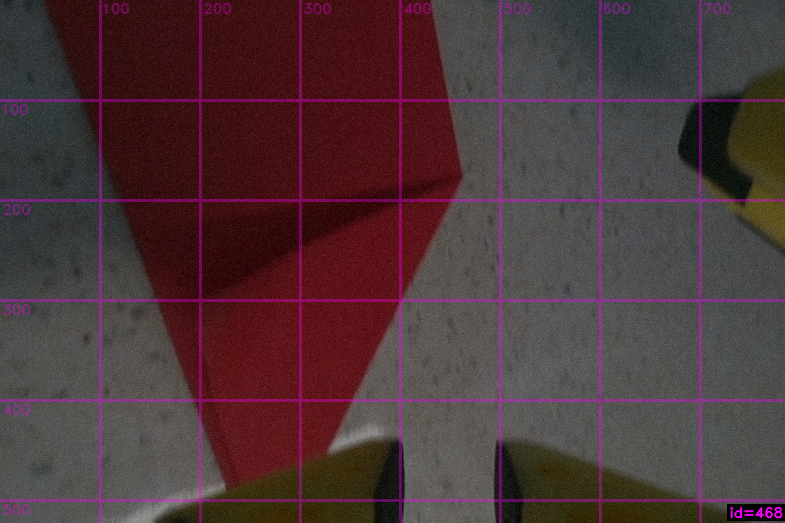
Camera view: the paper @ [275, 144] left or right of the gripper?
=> Left.
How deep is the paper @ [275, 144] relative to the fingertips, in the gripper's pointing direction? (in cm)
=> 7.3 cm.
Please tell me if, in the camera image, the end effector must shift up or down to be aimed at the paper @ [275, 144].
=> Up.
